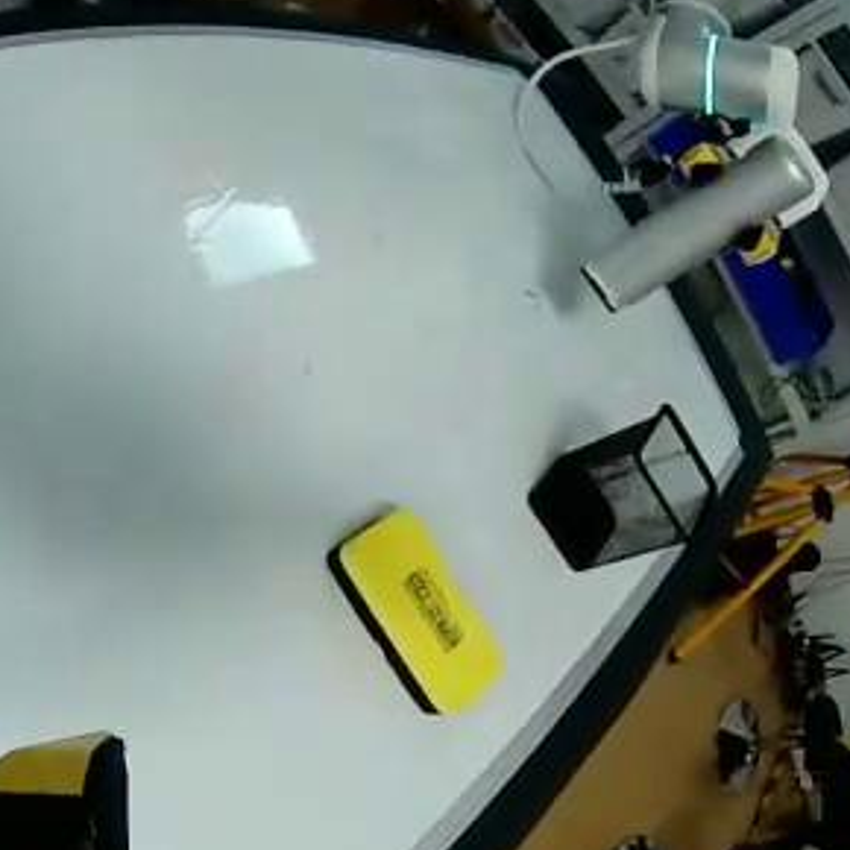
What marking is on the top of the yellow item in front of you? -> It has a small block of dark printed text or a logo.
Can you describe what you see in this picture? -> A yellow eraser and a black open-topped holder rest on a white surface with a dark edge, with a silver and white robot arm at the upper right and yellow tripod-like legs beyond the edge.
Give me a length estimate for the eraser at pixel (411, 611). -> Roughly 114 mm
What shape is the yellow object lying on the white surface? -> A rounded rectangular block
